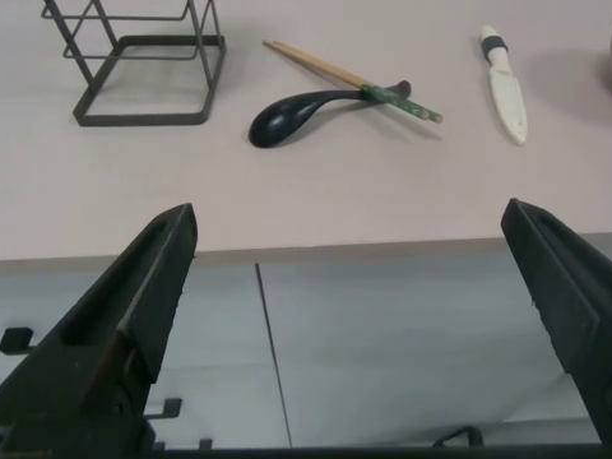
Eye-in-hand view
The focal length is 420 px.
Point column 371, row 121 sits thirty-six centimetres from the camera.
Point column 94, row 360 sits seven centimetres from the camera.
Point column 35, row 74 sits forty-one centimetres from the camera.
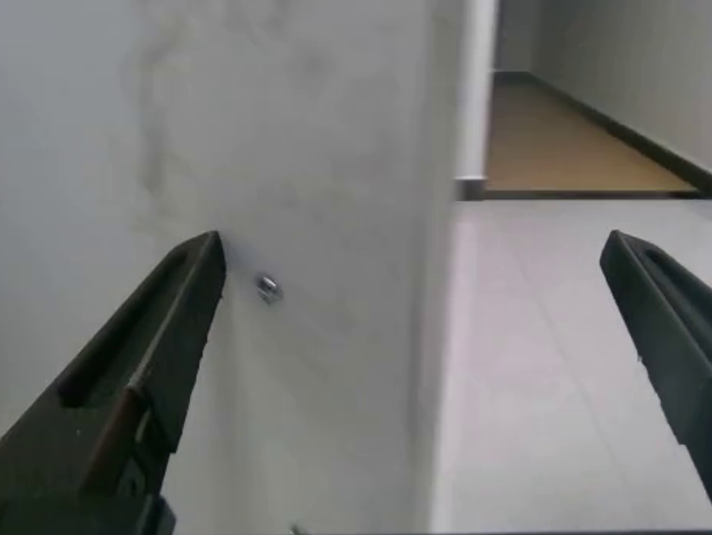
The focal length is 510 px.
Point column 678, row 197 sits one hundred fifty-six centimetres from the camera.
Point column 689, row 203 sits one hundred forty-nine centimetres from the camera.
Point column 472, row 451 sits seventy-nine centimetres from the camera.
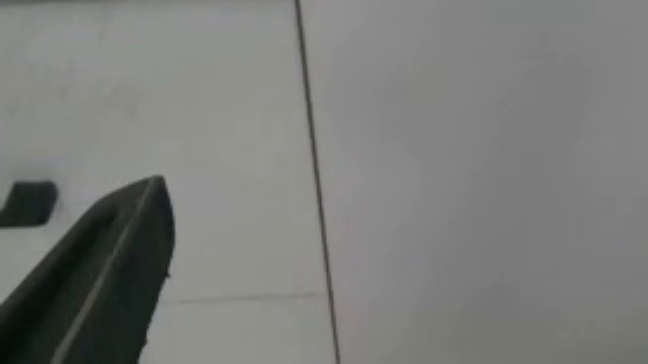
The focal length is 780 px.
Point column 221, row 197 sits forty centimetres from the camera.
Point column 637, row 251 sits forty-four centimetres from the camera.
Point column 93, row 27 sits thirty-three centimetres from the camera.
